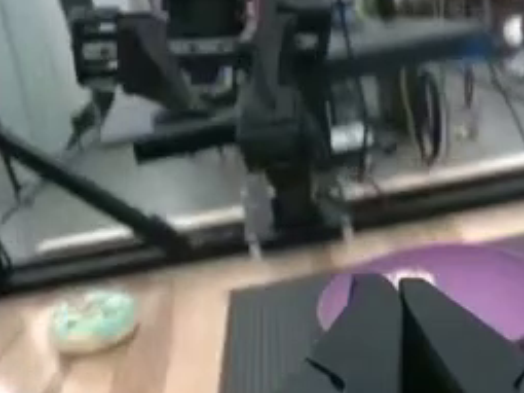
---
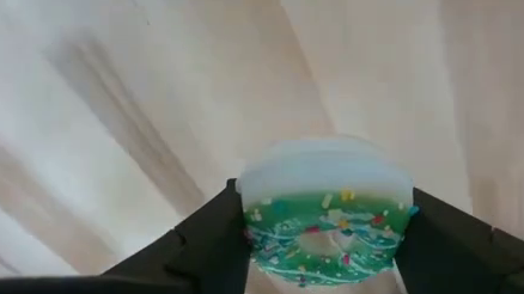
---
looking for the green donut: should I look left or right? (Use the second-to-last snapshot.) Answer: left
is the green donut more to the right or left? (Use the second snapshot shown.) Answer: right
